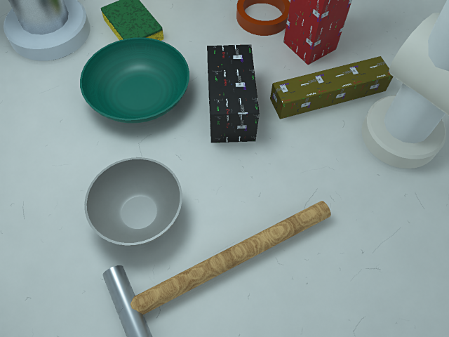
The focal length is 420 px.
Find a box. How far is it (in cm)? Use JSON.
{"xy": [330, 87], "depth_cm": 65.5}
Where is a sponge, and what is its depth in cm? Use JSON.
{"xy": [131, 20], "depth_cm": 74.1}
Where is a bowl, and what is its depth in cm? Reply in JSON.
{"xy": [135, 80], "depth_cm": 70.4}
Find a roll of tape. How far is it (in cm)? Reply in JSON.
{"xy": [260, 25], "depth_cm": 74.5}
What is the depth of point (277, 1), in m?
0.790
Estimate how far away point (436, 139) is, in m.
0.615
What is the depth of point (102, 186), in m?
0.576
